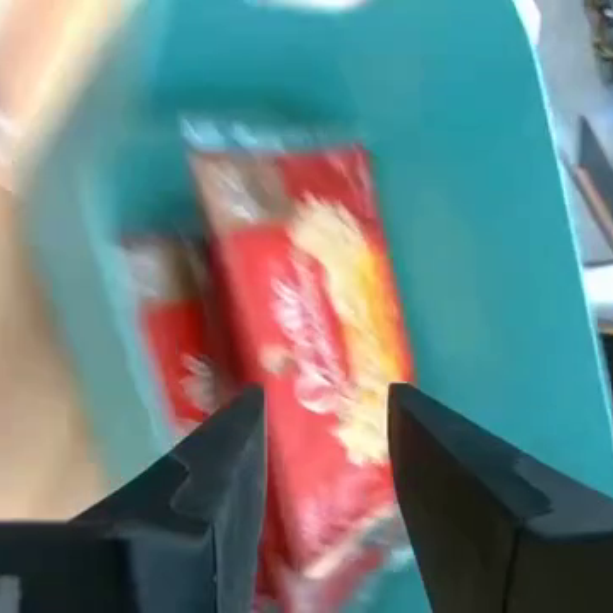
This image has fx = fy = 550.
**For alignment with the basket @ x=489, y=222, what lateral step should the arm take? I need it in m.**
right 0.076m

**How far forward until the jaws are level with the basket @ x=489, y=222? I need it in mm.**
approx. 131mm

